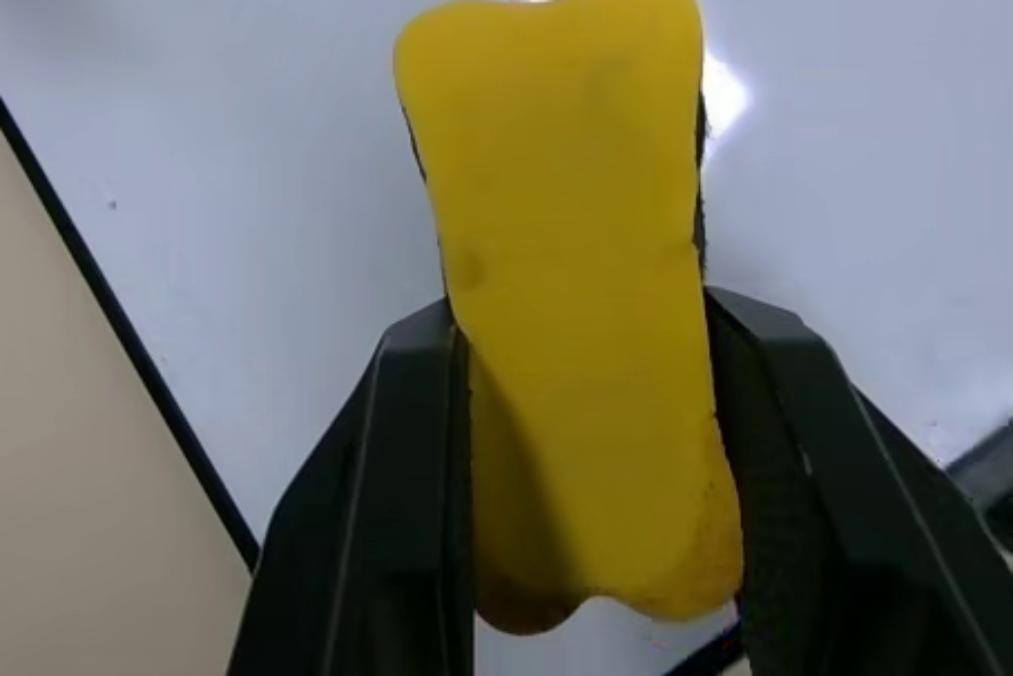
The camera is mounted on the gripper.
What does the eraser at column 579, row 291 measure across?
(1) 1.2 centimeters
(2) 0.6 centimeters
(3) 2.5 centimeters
(3) 2.5 centimeters
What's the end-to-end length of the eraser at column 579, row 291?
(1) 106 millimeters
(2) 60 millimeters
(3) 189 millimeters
(2) 60 millimeters
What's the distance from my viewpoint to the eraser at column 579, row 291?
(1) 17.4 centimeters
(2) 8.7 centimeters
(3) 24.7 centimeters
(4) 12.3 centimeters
(2) 8.7 centimeters
